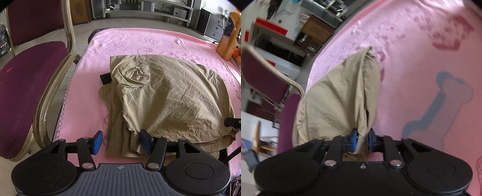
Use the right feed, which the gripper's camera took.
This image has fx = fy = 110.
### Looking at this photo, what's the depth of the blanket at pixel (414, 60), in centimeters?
14.5 centimeters.

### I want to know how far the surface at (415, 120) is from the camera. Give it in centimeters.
12.4 centimeters.

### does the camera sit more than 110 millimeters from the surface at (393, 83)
Yes.

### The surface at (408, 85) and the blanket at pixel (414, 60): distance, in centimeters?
4.3 centimeters.

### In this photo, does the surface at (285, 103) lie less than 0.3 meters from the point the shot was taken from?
No.

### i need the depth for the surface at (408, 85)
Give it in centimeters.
14.3 centimeters.

